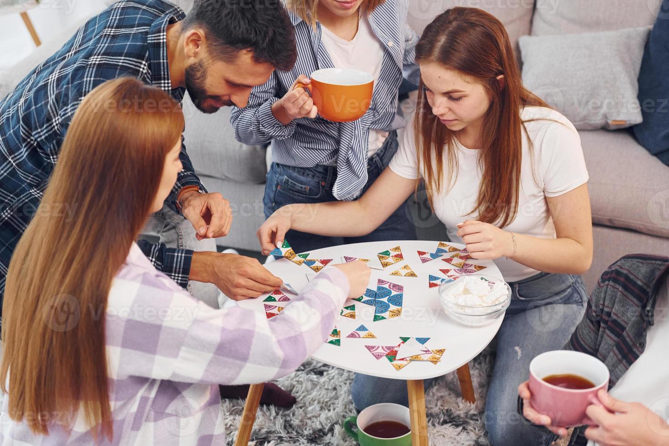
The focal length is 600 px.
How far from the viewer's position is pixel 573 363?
0.92m

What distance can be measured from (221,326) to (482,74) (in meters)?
0.87

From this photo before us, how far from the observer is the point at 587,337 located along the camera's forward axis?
126 centimetres

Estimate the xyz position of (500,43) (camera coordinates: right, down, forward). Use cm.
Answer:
(39, -42, 142)

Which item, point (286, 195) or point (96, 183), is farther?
point (286, 195)

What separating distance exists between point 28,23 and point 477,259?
9.10 ft

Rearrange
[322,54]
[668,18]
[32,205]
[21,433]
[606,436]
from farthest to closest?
[668,18], [322,54], [32,205], [21,433], [606,436]

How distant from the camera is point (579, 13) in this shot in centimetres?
240

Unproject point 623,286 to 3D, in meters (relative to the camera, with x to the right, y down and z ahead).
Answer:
(0.56, 0.12, 1.17)

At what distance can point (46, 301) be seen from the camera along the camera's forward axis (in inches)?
36.7

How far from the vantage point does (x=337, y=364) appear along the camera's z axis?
1157mm

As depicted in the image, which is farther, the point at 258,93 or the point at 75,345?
the point at 258,93

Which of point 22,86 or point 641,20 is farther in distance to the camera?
point 641,20

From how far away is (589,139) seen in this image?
2229 mm

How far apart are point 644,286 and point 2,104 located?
1.42 meters

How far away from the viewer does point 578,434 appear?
1264 mm

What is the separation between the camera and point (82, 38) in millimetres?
1385

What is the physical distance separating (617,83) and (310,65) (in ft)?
4.06

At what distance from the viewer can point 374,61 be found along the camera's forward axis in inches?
68.4

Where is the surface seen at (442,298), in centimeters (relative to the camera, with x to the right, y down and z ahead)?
(22, 16, 124)

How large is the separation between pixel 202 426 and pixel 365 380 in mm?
647

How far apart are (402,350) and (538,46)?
166 cm

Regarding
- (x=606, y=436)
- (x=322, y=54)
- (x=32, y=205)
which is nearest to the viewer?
(x=606, y=436)
